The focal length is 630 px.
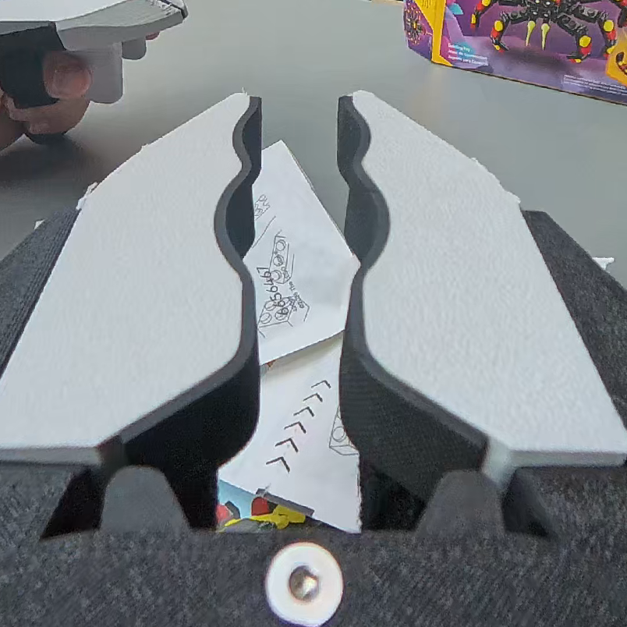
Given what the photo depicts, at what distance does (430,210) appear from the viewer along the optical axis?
0.094 m

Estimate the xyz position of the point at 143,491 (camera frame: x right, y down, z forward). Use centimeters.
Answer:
(-1.6, 1.5, 6.4)

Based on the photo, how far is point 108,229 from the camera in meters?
0.089

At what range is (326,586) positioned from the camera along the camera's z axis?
0.191 ft

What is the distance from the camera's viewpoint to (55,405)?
70 millimetres

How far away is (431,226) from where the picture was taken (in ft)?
0.300

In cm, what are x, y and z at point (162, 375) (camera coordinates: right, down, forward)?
(-1.7, 0.6, 7.3)

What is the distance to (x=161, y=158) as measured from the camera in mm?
101

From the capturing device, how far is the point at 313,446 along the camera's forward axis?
0.204 meters

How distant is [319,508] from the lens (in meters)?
0.192

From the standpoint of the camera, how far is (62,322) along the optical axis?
3.06 inches
